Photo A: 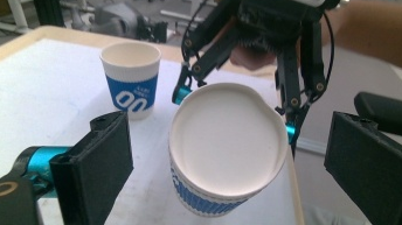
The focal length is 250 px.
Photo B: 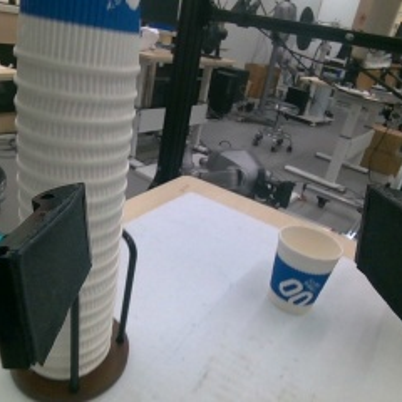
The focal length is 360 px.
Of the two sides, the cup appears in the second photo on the right.
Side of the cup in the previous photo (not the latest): left.
